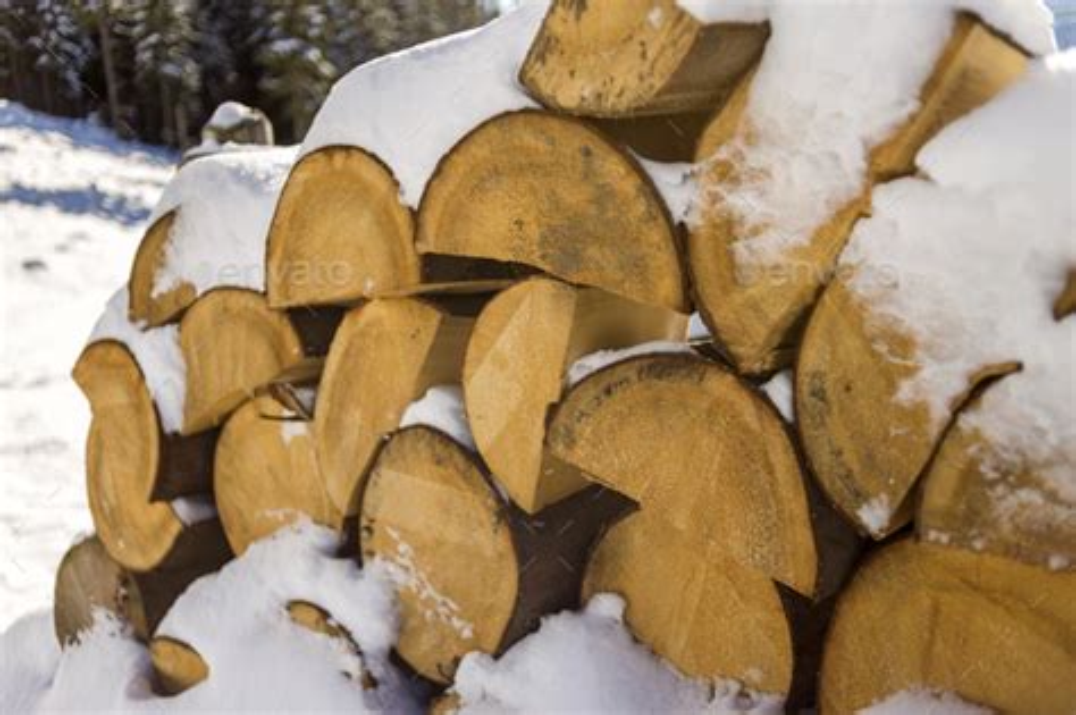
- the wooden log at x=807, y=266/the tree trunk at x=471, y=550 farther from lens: tree trunk
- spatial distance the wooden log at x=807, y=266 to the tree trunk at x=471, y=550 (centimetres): 49.6
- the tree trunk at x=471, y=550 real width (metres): 0.254
